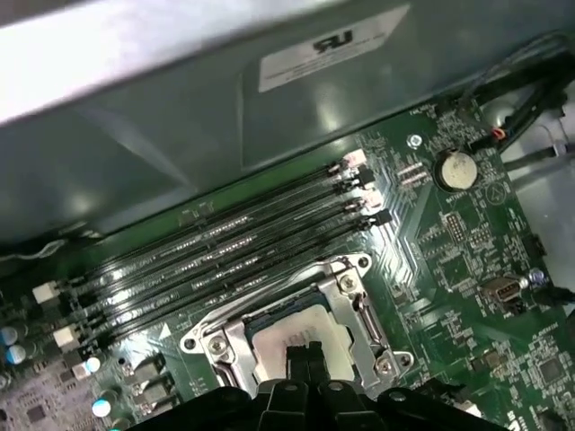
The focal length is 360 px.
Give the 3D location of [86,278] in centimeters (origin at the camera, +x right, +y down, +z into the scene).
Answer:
(-9.2, 2.7, 16.3)

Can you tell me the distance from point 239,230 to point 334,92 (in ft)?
0.299

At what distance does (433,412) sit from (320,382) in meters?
0.036

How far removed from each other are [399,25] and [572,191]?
20.9 centimetres

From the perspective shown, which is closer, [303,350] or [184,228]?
[303,350]

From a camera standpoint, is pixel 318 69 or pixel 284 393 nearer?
pixel 318 69

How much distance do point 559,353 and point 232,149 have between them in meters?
0.211

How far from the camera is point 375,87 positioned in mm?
116

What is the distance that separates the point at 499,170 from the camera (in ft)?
0.639

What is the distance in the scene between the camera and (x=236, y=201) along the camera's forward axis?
17.5 centimetres

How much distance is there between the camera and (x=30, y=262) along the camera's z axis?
6.14 inches

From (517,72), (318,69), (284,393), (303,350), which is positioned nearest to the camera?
(318,69)

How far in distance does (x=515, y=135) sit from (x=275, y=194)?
14.6cm

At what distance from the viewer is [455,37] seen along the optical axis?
0.100 m

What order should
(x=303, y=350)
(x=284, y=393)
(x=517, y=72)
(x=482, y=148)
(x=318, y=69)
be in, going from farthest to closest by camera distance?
(x=517, y=72) > (x=482, y=148) > (x=303, y=350) > (x=284, y=393) > (x=318, y=69)

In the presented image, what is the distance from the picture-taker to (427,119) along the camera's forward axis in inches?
7.49

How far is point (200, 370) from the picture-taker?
17.1 centimetres

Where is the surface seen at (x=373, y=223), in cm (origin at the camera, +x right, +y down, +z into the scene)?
(4.3, 0.2, 17.5)

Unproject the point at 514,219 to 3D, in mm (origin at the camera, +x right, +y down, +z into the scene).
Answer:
(126, 0, 195)

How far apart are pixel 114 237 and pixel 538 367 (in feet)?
0.766

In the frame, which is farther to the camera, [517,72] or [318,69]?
[517,72]

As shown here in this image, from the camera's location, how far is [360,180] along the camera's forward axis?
0.552 feet

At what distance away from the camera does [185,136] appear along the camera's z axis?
3.43 inches
